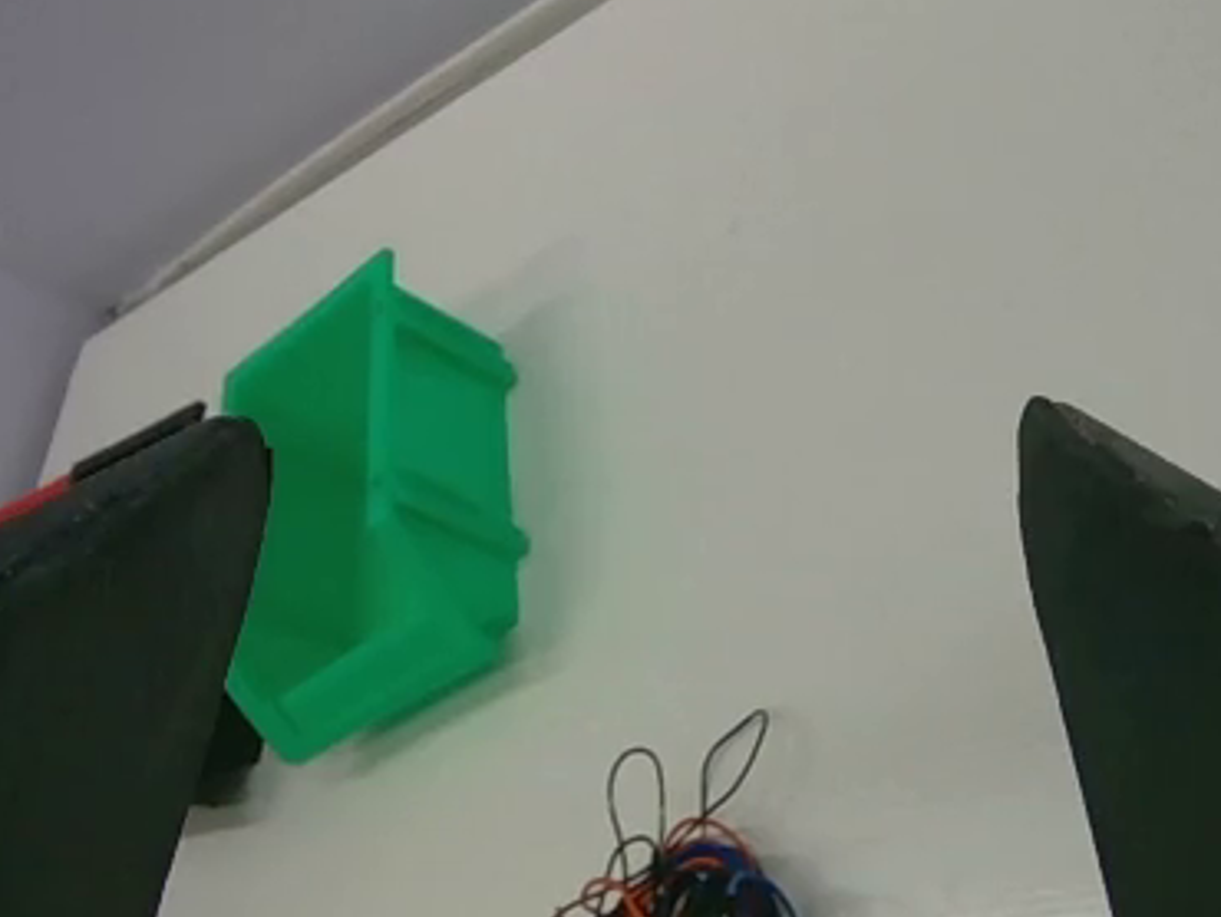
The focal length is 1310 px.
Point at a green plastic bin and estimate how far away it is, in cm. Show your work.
Location: (341, 608)
Edges: (373, 259), (379, 724)
Size in pixels = √((379 − 373)² + (724 − 259)²) = 465 px
Real size ≈ 19.2 cm
Depth = focal length × real size ÷ size in pixels = 1310 × 19.2 ÷ 465 = 54.1 cm
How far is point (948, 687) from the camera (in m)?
0.378
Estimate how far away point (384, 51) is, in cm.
79.6
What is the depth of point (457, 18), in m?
0.774
